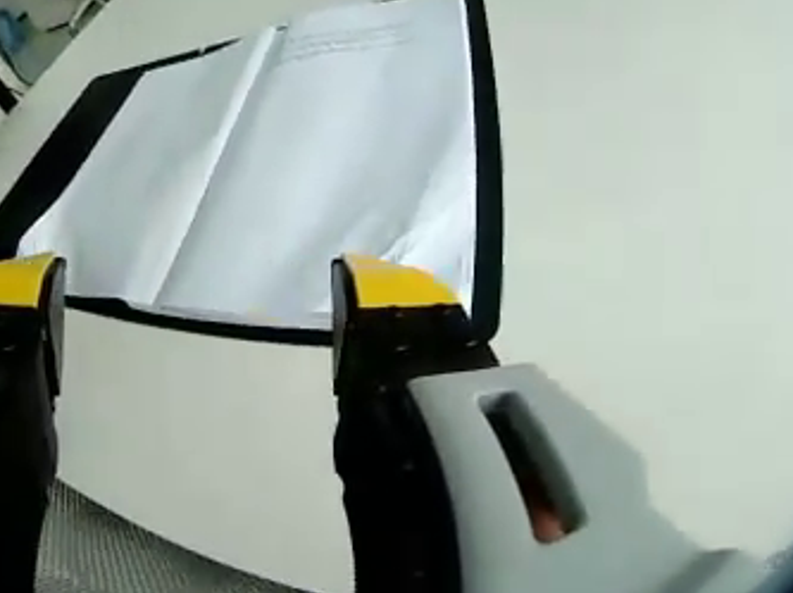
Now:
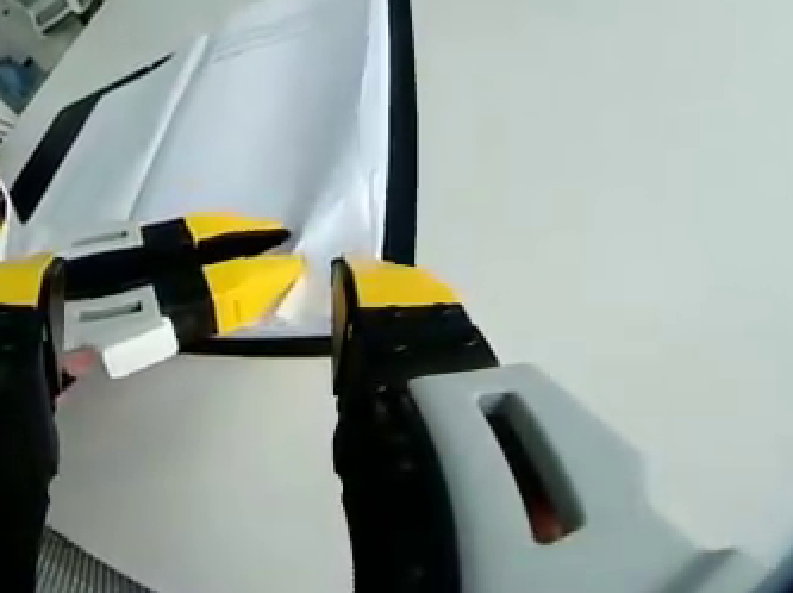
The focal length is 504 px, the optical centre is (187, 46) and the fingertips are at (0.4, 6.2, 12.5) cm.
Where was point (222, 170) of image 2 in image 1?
[310, 170]
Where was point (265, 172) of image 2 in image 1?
[357, 180]
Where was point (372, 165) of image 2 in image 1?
[461, 191]
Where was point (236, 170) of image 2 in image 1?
[326, 173]
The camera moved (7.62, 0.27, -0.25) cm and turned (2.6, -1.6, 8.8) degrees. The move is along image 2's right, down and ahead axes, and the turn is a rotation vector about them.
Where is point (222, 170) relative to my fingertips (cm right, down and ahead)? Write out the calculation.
Match in image 1: (310, 170)
Lens distortion: small
With the camera's turn undone = (310, 170) rotated by (-2.6, 1.6, -8.8) degrees = (346, 174)
Disparity in x = 346 − 222 = 124 px
Pixels from centre = 346 − 187 = 159 px
Depth = (focal length × move right − pixels from centre × move ahead) ÷ disparity = (504 × 7.62 − 159 × (-0.25)) ÷ 124 = (3840.48 − (-39.75)) ÷ 124 = 3880.23 ÷ 124 = 31.3 cm
Right of the camera ≈ 2.3 cm
Down from the camera ≈ 7.9 cm
From the fingertips = (right, down, depth) − fingertips = (2.3, 7.9, 31.3) − (0.4, 6.2, 12.5) = (1.9, 1.7, 18.8) cm
Between the fingers? no
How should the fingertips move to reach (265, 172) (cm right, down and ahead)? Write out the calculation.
Match in image 1: (357, 180)
Lens distortion: too large to triangulate
Estimated depth ≈ 27.6 cm
Right of the camera ≈ 4.4 cm
Down from the camera ≈ 7.1 cm
From the fingertips = (right, down, depth) − fingertips = (4.4, 7.1, 27.6) − (0.4, 6.2, 12.5) = (4.0, 0.9, 15.1) cm
Between the fingers? no
